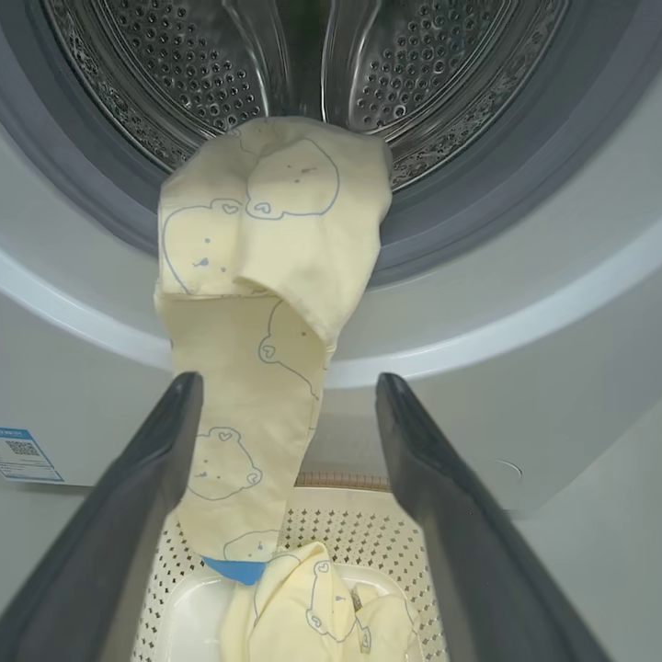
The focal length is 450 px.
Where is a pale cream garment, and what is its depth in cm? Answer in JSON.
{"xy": [295, 622], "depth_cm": 38.7}
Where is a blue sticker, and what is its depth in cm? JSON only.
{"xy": [9, 447], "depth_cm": 40.3}
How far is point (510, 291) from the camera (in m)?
0.290
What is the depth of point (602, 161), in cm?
23.0
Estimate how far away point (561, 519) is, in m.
0.498
